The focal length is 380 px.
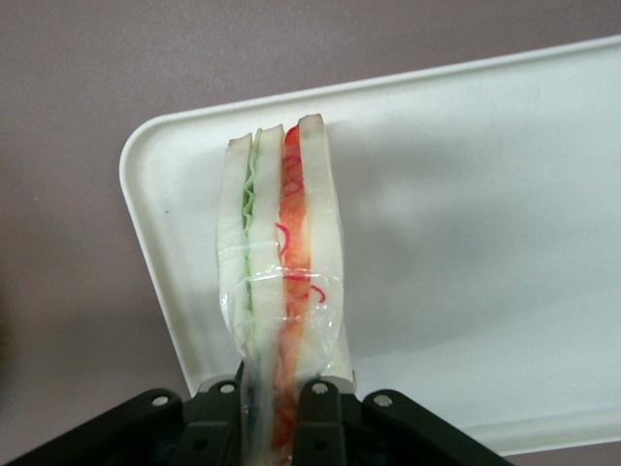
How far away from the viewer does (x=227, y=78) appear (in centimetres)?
20.1

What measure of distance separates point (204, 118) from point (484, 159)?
0.16 meters

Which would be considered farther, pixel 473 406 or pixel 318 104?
pixel 473 406

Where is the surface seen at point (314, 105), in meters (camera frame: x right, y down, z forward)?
(0.001, -0.072, 0.204)

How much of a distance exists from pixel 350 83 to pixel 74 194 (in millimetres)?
171

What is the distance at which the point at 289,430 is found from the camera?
4.52 inches

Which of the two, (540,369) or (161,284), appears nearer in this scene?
(161,284)

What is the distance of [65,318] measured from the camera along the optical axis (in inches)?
9.67

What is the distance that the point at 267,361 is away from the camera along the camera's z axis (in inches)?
4.97

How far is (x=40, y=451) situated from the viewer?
3.55 inches

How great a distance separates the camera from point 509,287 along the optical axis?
0.24m

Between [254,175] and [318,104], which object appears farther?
[318,104]

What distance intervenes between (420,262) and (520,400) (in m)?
0.14

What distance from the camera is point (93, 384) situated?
0.26 meters

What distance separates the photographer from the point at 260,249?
13.8 cm

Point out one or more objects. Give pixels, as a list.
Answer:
- clear-wrapped triangular bread sandwich (281,244)

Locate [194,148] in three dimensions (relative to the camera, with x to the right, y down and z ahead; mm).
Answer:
(-66, -50, 210)

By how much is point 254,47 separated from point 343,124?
0.202ft
